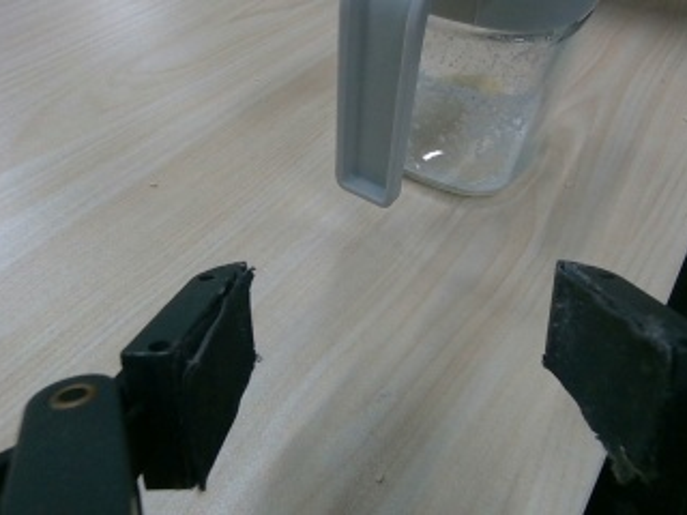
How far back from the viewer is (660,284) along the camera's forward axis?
15.8 centimetres

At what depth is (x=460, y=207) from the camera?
182 millimetres

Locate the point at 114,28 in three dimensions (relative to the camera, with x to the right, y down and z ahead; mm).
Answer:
(-131, -131, 271)

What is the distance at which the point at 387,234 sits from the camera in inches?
6.85

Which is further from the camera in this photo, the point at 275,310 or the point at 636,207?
the point at 636,207

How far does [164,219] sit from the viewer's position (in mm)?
180

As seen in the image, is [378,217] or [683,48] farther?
[683,48]

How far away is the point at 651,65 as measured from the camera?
0.811ft

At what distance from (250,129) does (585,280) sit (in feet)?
0.55

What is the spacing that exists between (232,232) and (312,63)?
0.397 feet

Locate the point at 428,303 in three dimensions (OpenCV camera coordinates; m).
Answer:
(0.029, 0.015, 0.155)

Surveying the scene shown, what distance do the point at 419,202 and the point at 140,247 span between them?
0.11 meters

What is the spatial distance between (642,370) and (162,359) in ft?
0.23

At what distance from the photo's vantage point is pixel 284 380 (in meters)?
0.14

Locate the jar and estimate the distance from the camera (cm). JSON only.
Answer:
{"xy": [479, 106], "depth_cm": 15.5}

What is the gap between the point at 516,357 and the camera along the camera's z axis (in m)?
0.14

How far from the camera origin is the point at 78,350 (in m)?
0.15

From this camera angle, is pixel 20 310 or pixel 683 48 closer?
pixel 20 310
